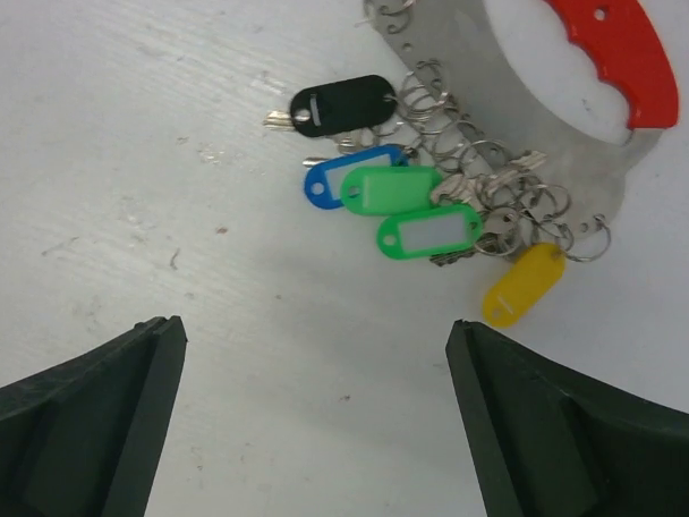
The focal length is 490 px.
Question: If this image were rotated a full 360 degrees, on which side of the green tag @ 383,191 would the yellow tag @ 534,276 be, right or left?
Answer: Right

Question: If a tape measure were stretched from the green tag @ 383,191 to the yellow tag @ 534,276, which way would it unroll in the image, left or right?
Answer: Right

